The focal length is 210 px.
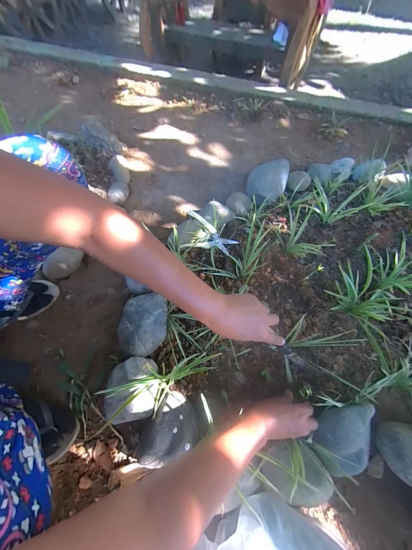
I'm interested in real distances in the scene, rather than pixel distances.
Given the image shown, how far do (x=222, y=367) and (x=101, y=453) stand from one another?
0.308 meters

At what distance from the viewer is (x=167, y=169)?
84.0cm

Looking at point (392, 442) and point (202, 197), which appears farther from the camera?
point (202, 197)

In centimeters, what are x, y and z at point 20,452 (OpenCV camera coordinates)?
(-17.4, 16.6, 19.1)

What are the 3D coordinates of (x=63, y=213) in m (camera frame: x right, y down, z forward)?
(-0.150, -0.064, 0.213)

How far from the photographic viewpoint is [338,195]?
73.1 centimetres

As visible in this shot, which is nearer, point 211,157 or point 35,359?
point 35,359

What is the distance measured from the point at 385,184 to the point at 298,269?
0.522m

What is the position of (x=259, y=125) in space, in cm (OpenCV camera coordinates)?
(25.4, -70.2, 96.5)

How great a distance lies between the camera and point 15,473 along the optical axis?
0.174 metres

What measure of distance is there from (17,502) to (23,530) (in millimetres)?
19

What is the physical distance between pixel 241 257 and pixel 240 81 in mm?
1192

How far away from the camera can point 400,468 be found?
37.5 cm

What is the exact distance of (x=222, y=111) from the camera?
1037 millimetres

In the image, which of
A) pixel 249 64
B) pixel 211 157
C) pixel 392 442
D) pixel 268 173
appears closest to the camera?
pixel 392 442

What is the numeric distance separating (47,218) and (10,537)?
0.248 m

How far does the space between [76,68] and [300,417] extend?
191.4 centimetres

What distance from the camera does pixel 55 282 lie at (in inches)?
23.90

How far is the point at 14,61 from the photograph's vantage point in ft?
4.120

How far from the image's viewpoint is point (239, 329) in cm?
32.1

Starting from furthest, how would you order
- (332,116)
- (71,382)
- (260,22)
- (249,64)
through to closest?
(249,64), (260,22), (332,116), (71,382)

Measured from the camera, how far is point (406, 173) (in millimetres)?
712

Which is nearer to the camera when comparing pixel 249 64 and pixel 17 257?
pixel 17 257
